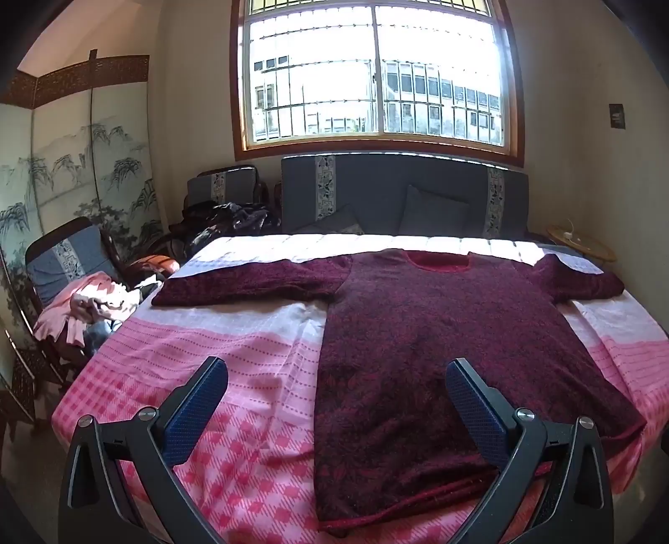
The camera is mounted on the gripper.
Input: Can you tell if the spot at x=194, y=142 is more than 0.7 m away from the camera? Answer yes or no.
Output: yes
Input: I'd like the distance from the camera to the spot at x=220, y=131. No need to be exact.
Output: 1.5 m
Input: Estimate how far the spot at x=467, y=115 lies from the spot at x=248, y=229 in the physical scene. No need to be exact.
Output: 1.7 m
